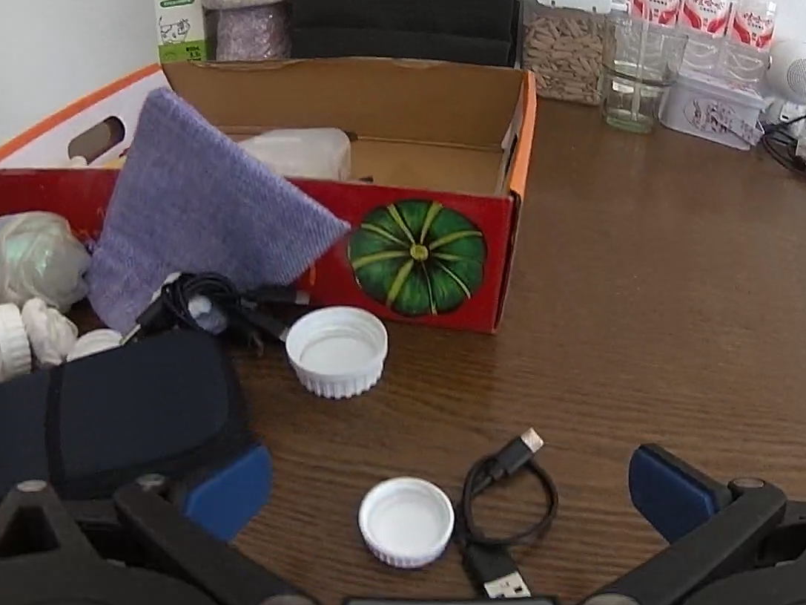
Considering only the image's vertical axis, to reach the red cardboard box at (437,263), which way does the small white cap at (407,521) need to move?
=> up
I'm curious, is the small white cap at (407,521) narrower than 6 centimeters? Reply YES or NO.
=> YES
